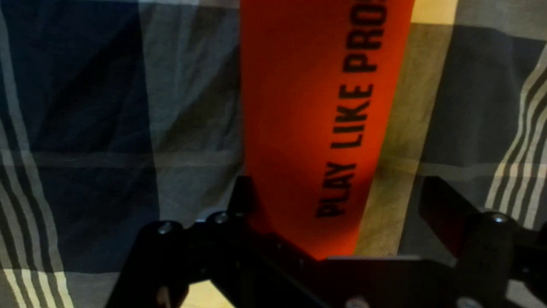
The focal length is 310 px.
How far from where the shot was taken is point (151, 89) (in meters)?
0.159

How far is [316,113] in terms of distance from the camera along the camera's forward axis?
119mm

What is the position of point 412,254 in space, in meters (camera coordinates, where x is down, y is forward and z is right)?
(0.067, 0.213, 0.093)

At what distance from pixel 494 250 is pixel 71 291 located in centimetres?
23.6

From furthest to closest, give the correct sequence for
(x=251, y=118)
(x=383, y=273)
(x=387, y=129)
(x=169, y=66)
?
(x=387, y=129) → (x=169, y=66) → (x=251, y=118) → (x=383, y=273)

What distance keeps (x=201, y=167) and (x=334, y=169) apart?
82mm

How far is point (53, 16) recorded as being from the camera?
0.468 ft

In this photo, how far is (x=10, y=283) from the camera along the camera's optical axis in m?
0.202

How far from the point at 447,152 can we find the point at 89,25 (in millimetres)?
201

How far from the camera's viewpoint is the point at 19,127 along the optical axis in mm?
161

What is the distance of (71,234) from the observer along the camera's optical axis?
0.189 m

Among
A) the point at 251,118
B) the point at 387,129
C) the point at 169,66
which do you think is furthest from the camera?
the point at 387,129

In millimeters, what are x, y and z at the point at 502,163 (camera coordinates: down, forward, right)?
(5, 193, 140)

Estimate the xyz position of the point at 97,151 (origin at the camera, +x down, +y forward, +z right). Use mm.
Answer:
(-2, 169, -96)

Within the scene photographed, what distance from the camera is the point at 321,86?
115 mm

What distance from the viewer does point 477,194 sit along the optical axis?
0.200 m

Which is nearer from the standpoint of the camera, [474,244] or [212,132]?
[474,244]

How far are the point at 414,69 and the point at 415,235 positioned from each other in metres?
0.109

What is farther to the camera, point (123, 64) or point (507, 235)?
point (123, 64)

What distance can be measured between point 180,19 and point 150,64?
0.087 ft

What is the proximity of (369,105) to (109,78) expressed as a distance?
124 mm

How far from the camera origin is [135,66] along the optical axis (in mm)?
154

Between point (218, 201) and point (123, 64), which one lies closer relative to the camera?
point (123, 64)
